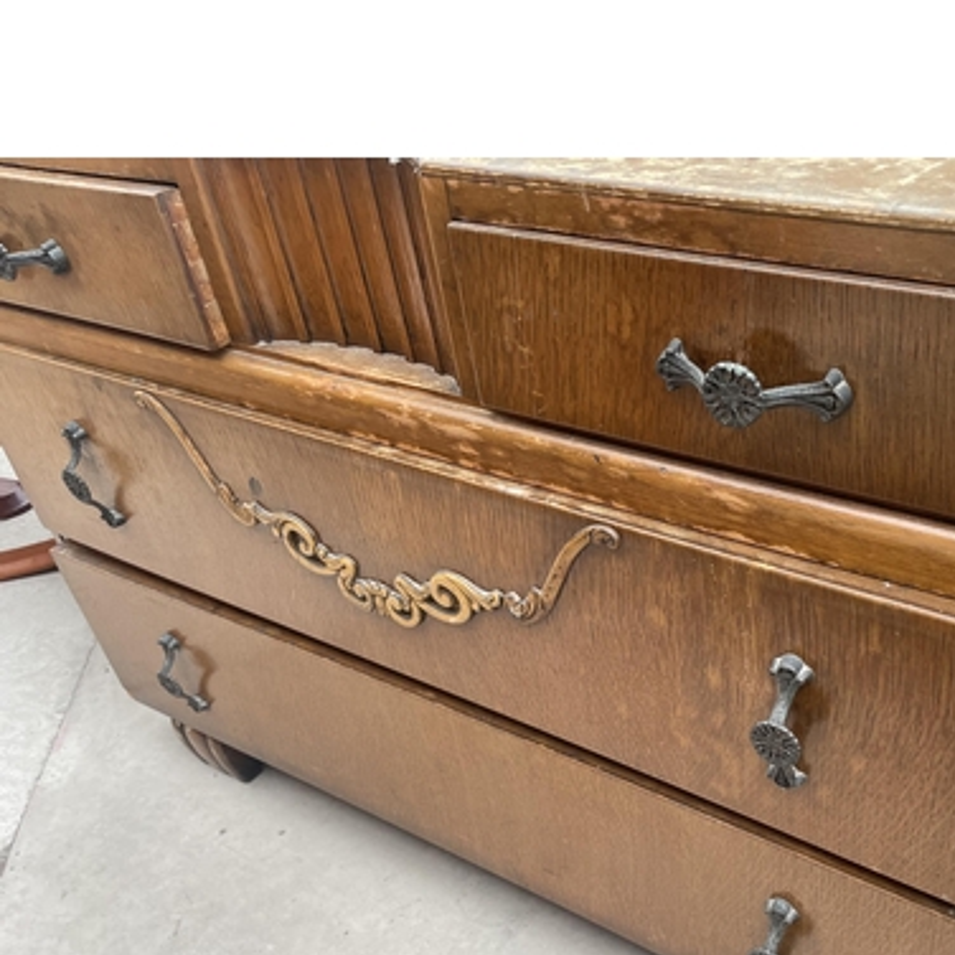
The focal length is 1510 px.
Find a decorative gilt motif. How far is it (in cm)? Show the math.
Pixel: (400, 590)
Opposite edges: (135, 397), (547, 610)
Apparent size = √((547 - 135)² + (610 - 397)²) = 464 px
True size ≈ 32.3 cm
Distance from the camera = focal length × true size / apparent size = 1510 × 32.3 / 464 = 105.1 cm
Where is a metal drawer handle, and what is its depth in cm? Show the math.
Pixel: (747, 389)
Opposite edges: (659, 374), (849, 405)
Apparent size = √((849 - 659)² + (405 - 374)²) = 193 px
True size ≈ 10.1 cm
Distance from the camera = focal length × true size / apparent size = 1510 × 10.1 / 193 = 79.0 cm
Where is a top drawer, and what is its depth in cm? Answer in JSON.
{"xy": [892, 346], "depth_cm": 75.7}
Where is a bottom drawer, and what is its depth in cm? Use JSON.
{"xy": [570, 829], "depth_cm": 113.3}
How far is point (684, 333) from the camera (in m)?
0.81
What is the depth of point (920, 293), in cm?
73.6
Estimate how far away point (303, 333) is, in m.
1.02
